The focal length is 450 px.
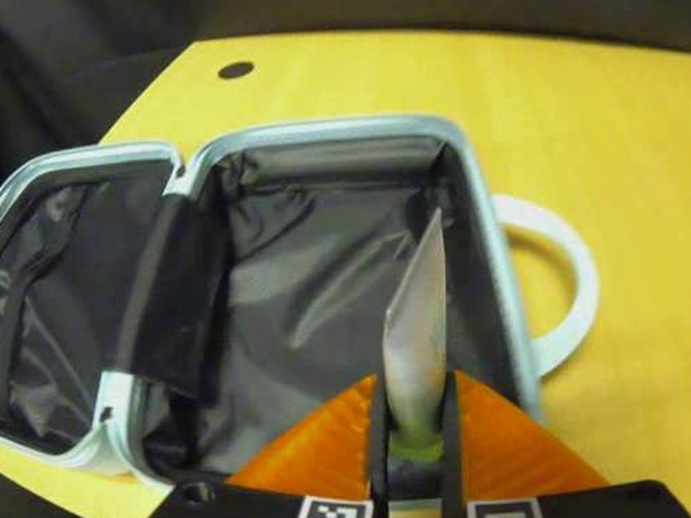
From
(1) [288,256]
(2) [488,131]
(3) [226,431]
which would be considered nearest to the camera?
(3) [226,431]

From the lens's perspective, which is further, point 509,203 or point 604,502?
point 509,203

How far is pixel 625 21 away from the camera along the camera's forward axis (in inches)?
19.61

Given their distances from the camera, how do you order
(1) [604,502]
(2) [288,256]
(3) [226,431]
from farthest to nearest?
(2) [288,256] → (3) [226,431] → (1) [604,502]

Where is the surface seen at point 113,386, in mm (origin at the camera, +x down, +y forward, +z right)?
(84, 217, -133)

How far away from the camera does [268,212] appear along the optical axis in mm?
360

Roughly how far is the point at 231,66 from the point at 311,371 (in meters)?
0.531

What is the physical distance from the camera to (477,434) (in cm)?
10.4

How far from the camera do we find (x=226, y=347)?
295 mm

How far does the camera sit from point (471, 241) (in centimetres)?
28.3

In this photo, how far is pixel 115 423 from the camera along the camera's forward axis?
20.4 centimetres

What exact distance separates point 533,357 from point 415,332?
5.30 inches

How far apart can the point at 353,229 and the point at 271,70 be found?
36.9 centimetres

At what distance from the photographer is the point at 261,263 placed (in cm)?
33.0

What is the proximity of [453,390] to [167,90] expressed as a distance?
623 mm

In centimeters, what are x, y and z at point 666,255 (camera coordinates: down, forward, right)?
(0.5, 30.8, 27.4)

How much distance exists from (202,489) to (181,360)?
0.190 m

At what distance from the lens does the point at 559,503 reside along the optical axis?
65mm

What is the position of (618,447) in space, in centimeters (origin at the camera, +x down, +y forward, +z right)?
(15.0, 22.7, 16.9)

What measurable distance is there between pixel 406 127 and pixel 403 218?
0.083 metres

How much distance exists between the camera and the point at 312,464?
3.71 inches

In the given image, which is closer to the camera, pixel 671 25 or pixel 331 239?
pixel 331 239
